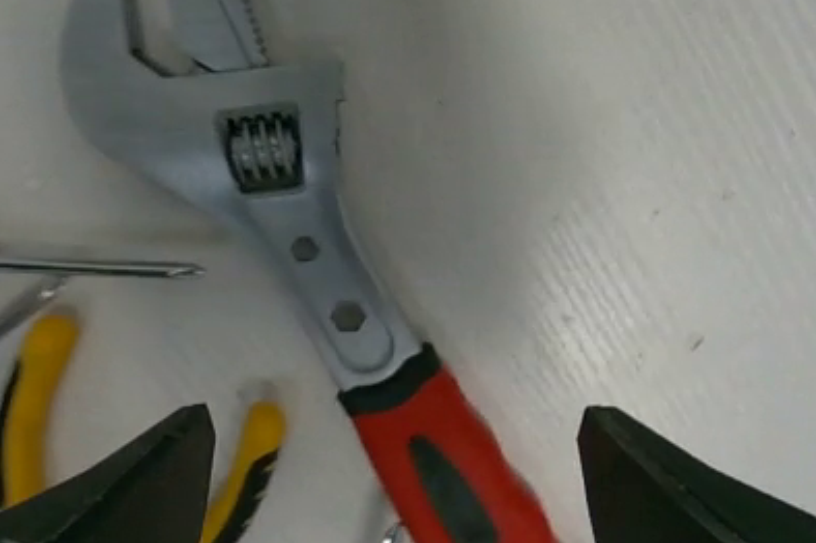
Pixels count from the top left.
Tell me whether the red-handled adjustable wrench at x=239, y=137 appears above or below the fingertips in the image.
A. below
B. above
B
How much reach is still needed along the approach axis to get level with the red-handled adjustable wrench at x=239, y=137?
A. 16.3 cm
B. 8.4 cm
B
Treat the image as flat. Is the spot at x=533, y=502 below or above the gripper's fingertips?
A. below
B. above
A
